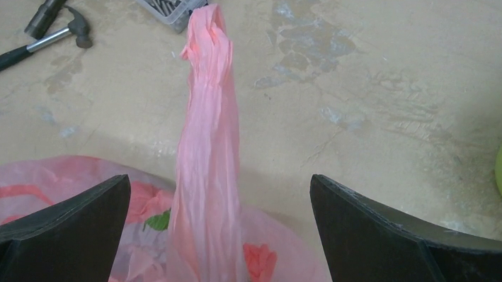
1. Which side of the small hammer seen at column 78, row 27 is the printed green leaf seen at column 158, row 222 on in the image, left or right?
Right
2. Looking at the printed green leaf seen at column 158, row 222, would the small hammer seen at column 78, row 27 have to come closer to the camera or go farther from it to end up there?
Closer
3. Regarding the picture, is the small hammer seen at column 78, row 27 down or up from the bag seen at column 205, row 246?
Up
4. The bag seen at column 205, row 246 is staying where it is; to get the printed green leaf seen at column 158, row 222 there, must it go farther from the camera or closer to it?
Closer
